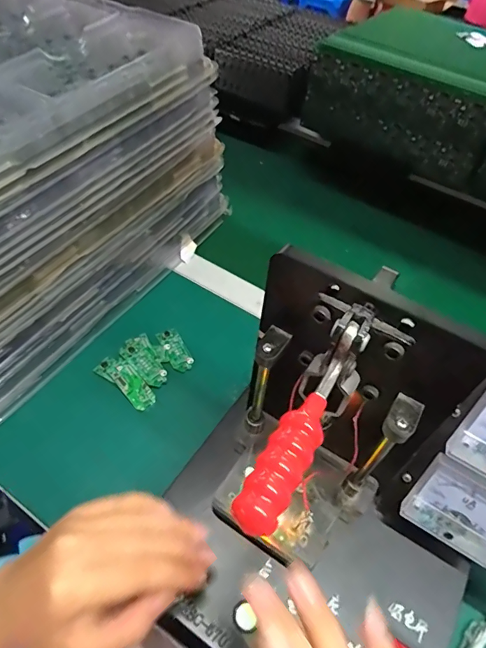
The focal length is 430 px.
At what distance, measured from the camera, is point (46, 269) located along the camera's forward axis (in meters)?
0.397

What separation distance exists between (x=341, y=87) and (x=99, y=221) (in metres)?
0.504

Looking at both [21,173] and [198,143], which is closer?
[21,173]

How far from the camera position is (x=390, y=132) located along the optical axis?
701 millimetres

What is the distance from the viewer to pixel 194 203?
0.558 meters

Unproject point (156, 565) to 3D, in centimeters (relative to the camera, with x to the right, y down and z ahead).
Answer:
(-4.9, 13.7, 24.7)

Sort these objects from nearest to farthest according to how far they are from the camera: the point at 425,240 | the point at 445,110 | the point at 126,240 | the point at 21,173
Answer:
the point at 21,173 < the point at 126,240 < the point at 445,110 < the point at 425,240

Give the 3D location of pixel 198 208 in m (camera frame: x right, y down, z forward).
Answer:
(-0.058, -0.153, 0.573)

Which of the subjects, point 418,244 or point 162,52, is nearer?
point 162,52

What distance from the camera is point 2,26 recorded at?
47.6 cm

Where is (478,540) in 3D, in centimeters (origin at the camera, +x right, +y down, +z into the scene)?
(15.5, 14.2, 28.2)

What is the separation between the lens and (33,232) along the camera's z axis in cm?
36.3

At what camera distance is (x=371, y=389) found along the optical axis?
0.818ft

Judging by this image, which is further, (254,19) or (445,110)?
(254,19)

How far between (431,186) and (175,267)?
45.6 cm

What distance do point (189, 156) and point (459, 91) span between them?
41.2cm

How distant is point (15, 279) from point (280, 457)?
0.303 metres

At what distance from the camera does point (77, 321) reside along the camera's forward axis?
1.515ft

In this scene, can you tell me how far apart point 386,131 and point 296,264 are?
22.99 inches

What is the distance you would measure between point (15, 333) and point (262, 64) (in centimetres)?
65.1

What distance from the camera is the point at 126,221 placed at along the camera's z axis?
0.458 metres

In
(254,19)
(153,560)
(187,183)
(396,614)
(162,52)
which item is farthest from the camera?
(254,19)

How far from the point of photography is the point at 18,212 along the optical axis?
13.47 inches
